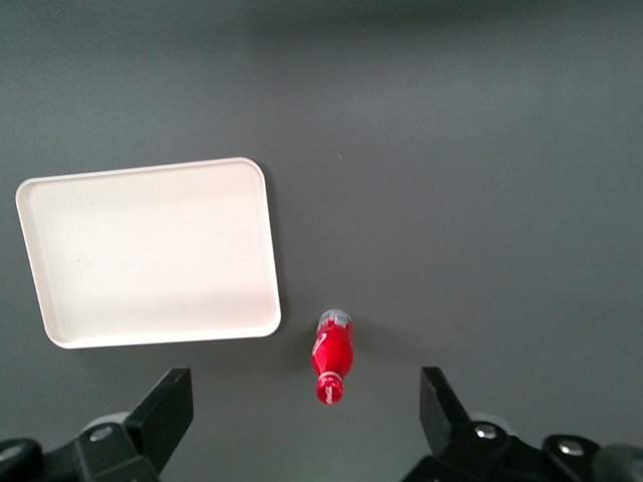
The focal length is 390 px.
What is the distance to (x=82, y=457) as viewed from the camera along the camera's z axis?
0.286 ft

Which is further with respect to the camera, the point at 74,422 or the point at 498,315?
the point at 74,422

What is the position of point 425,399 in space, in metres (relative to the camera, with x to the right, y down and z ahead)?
(0.034, 0.055, 0.133)

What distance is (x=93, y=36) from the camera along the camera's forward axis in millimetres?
539

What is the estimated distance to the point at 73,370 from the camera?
62.5 cm

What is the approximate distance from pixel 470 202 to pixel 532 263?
0.131 metres

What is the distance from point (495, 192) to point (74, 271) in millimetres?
647

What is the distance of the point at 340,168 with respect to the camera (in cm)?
55.5

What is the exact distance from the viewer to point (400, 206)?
560 mm

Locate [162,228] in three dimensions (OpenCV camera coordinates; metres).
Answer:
(-0.246, -0.020, 0.580)

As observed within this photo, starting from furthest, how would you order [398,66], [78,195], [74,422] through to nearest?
1. [74,422]
2. [78,195]
3. [398,66]

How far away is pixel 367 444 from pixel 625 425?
0.405 meters

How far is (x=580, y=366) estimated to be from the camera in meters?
0.589

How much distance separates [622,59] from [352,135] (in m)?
0.375

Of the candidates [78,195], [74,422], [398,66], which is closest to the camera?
[398,66]

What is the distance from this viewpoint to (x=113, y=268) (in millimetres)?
595

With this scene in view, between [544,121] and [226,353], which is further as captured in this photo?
[226,353]

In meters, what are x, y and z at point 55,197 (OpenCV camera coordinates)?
(-0.408, -0.067, 0.579)

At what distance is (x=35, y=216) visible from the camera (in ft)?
1.923

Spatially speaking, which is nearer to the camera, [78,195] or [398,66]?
[398,66]

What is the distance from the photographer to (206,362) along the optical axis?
0.612m

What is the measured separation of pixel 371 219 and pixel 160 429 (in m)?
0.473

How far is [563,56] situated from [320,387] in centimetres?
53.2
